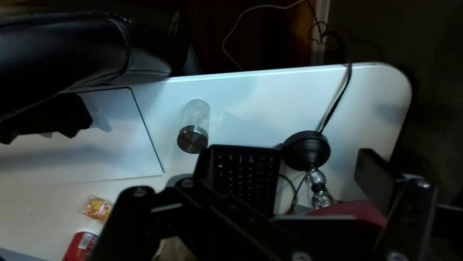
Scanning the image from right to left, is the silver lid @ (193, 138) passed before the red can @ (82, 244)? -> yes
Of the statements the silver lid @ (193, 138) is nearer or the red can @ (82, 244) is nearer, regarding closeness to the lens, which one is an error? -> the red can is nearer
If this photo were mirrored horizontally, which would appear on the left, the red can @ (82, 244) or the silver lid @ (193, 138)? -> the silver lid
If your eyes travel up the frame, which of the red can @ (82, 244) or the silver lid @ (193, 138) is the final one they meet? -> the silver lid
